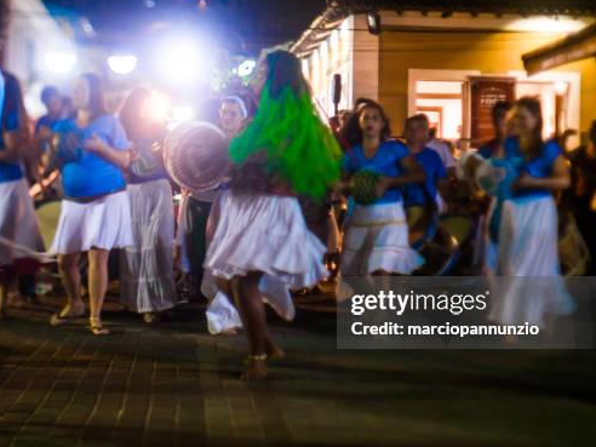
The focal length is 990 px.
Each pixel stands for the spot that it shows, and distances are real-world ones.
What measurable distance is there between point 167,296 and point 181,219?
0.89 meters

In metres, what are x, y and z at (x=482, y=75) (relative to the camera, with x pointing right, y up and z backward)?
(3.63, 2.91, -19.60)

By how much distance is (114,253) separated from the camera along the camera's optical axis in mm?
12725

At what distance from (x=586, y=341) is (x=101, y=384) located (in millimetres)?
4074

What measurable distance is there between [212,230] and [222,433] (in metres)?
2.83

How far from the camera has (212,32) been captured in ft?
66.7

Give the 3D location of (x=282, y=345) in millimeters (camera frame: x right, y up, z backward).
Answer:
(-119, -963, -7782)

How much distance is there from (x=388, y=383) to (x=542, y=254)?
7.00 feet

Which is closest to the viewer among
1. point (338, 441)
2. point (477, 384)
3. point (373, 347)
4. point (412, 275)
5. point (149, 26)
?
point (338, 441)

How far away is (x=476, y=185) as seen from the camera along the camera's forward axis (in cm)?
845

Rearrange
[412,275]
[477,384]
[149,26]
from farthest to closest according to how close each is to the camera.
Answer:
[149,26], [412,275], [477,384]

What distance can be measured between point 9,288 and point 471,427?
6360 millimetres

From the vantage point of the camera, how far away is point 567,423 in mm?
5065

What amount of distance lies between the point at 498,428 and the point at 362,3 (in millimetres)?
14667

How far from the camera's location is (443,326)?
8666 mm

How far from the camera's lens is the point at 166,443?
454cm

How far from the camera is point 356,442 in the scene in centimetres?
459

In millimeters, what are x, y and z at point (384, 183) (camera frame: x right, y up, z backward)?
(681, 314, -7810)

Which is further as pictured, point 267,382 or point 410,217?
point 410,217

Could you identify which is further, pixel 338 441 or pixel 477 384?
pixel 477 384

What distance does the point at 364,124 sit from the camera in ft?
26.5

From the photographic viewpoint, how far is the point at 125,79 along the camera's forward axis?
17.2 m

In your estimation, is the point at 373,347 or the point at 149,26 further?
the point at 149,26
